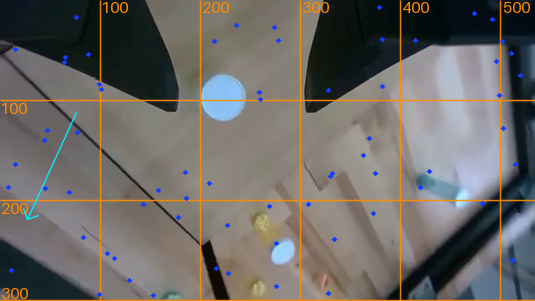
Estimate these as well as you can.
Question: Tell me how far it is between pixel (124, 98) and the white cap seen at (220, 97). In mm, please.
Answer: 84 mm

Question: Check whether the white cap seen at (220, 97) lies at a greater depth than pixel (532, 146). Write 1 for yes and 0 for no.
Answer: 0

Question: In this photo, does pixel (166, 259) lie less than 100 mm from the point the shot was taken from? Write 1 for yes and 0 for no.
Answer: 0

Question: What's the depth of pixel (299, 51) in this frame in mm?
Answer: 229 mm

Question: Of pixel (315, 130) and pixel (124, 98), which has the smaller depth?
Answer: pixel (124, 98)

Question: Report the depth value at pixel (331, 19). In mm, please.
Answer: 76 mm

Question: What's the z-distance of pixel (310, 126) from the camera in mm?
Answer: 254 mm

